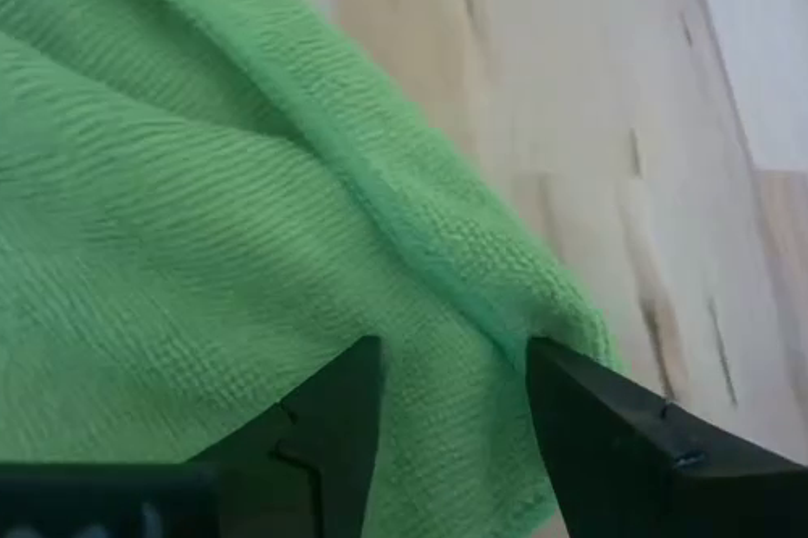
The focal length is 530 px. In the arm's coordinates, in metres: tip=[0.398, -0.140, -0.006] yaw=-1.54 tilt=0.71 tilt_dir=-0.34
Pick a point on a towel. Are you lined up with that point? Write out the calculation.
Towel: at (467, 280)
Where the gripper would land if it went straight down: (450, 357)
Gap right in the picture ≈ 0.001 m
Gap up in the picture ≈ 0.015 m
Picture right, in the arm's axes = (cos(yaw), sin(yaw)) = (cos(-1.54), sin(-1.54)) = (0.031, -1.000)
Picture up, in the arm's axes = (-sin(yaw), cos(yaw)) = (1.000, 0.031)
Move = gap right * picture right + gap up * picture up = 0.001 * (0.031, -1.000) + 0.015 * (1.000, 0.031) = (0.015, -0.001) m
Goal = tip + move = (0.398, -0.140) + (0.015, -0.001) = (0.413, -0.141) m
Length of the move = sqrt(0.015^2 + (-0.001)^2) = 0.015 m
Lined up (within 0.02 m)? 0.015 < 0.02, so yes
